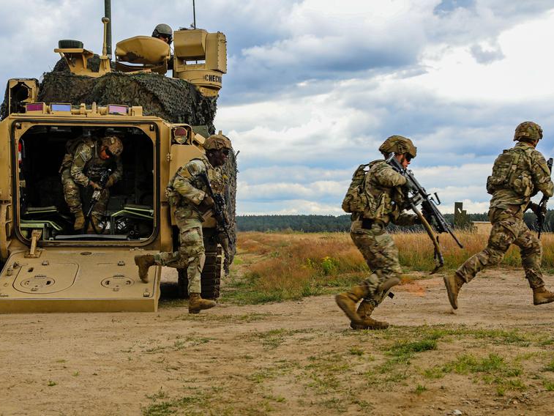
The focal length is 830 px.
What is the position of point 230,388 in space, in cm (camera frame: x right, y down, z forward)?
(-29, 113, 521)

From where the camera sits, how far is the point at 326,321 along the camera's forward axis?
8330mm

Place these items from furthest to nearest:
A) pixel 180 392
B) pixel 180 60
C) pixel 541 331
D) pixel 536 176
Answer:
pixel 180 60, pixel 536 176, pixel 541 331, pixel 180 392

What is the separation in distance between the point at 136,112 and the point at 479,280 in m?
5.78

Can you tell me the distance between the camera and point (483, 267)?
29.1ft

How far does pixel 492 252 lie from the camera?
890 cm

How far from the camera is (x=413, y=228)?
27.8 metres

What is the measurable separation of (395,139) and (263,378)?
3035mm

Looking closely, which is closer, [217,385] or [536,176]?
[217,385]

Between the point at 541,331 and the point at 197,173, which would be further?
the point at 197,173

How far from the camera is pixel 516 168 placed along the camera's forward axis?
8.92 meters

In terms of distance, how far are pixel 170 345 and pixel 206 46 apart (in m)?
8.67

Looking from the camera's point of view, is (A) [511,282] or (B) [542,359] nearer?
(B) [542,359]

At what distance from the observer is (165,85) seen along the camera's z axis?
13377mm

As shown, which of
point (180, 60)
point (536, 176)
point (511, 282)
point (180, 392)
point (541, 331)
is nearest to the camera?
point (180, 392)

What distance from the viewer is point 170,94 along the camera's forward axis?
13393 mm

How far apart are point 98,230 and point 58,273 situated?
5.13 feet

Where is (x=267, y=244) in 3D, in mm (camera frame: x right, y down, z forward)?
(-295, 1123, 25827)

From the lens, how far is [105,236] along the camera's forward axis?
1035 centimetres

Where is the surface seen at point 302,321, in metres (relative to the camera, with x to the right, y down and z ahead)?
(0.26, 1.14, 8.37)

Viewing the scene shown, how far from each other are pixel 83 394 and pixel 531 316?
5040 millimetres

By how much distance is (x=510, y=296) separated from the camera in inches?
413

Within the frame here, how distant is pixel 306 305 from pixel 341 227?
46.5m
